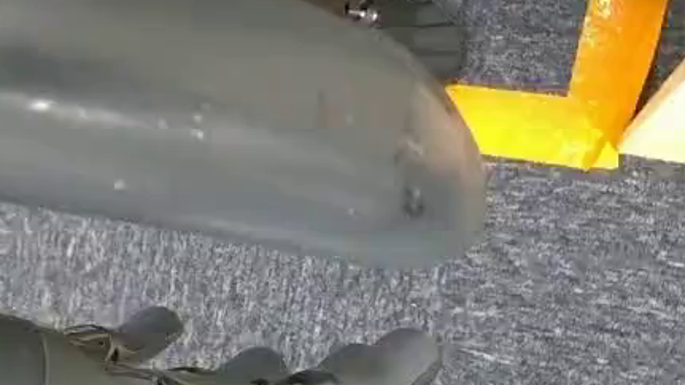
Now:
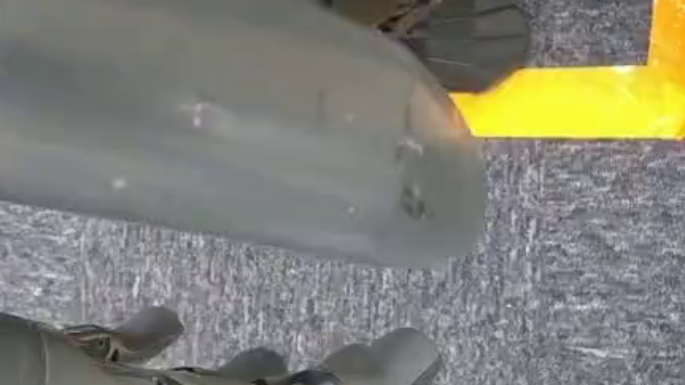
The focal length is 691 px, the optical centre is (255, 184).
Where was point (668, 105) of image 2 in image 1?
[579, 136]
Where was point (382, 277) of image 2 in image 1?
[301, 265]
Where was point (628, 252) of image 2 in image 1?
[526, 268]
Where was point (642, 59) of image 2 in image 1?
[563, 90]
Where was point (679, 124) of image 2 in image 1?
[587, 156]
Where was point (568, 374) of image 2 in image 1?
[458, 373]
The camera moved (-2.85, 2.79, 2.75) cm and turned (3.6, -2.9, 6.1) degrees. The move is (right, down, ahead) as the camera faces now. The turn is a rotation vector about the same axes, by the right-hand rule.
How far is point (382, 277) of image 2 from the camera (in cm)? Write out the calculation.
In image 1: (301, 265)
Lens distortion: small
With the camera's turn undone = (301, 265) rotated by (-3.6, 2.9, -6.1) degrees = (348, 303)
Shift in x = 348 − 382 = -34 px
Pixels from centre = 348 − 255 = 93 px
Depth = (focal length × move right − pixels from centre × move ahead) / shift = (691 × (-2.85) − 93 × 2.75) / (-34) = (-1969.35 − 255.75) / (-34) = -2225.1 / (-34) = 65.4 cm
